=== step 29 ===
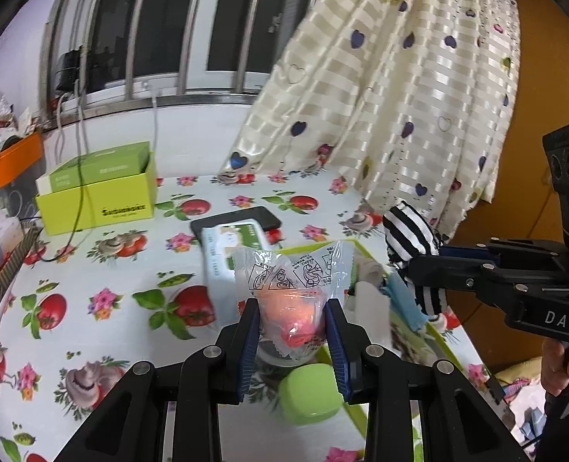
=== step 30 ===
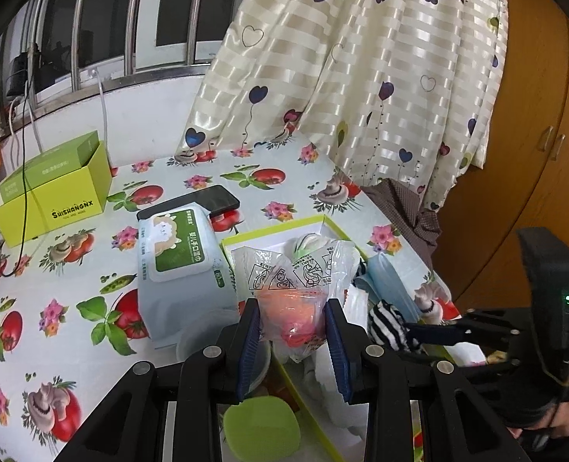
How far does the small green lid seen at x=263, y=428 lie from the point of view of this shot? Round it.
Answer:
11 cm
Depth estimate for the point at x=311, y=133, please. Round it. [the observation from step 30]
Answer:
59 cm
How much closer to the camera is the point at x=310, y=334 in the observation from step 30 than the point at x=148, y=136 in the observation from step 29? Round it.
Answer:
39 cm
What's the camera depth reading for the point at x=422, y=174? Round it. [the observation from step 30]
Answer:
72 cm
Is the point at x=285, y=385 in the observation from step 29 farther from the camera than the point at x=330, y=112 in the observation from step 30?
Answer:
No
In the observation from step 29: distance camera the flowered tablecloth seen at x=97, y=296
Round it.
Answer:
26 cm
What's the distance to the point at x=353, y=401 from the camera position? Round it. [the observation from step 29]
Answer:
6 cm
